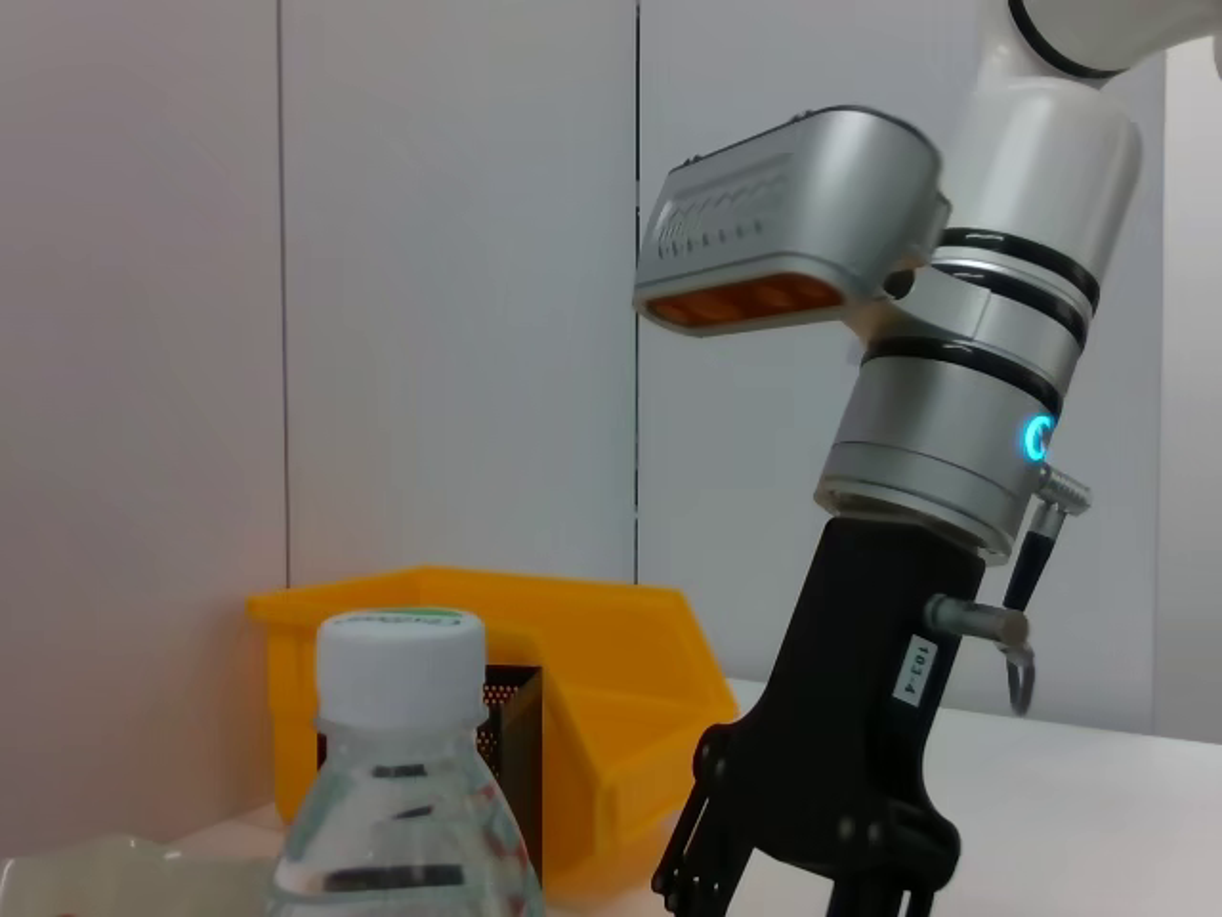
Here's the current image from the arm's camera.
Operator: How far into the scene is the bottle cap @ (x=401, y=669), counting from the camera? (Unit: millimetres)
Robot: 207 millimetres.
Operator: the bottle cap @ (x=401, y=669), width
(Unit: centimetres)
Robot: 3.0 centimetres.
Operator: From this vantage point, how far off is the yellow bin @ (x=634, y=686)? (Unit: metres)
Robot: 0.632 metres.
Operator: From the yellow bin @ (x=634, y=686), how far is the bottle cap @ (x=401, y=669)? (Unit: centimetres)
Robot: 43.7 centimetres.
